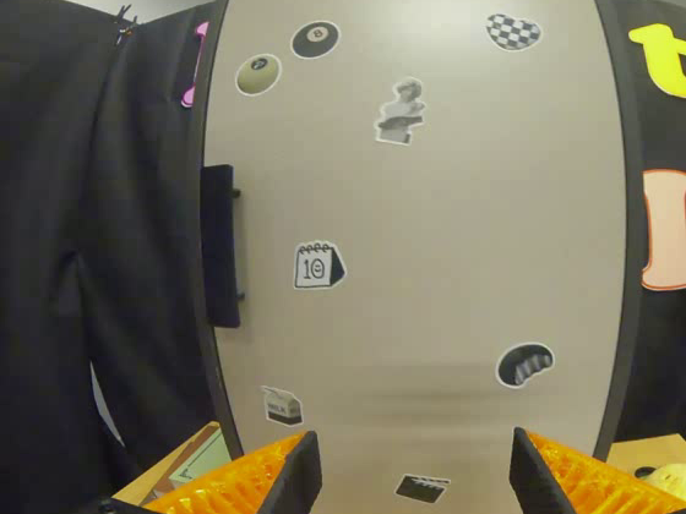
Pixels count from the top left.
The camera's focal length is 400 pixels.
**What distance is the cabinet door at pixel (x=424, y=231) from the camera at? Use a full sentence.**
Relative to the camera, the cabinet door at pixel (x=424, y=231) sits at a depth of 302 mm.

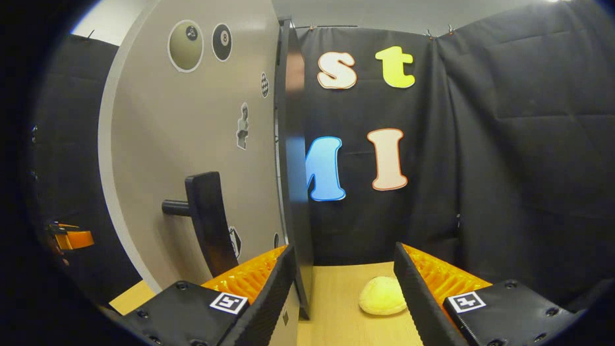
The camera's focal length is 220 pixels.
**What distance is the spot at (x=432, y=66) from the camera at? Use a full sentence.**
Relative to the camera, the spot at (x=432, y=66) sits at a depth of 809 mm.

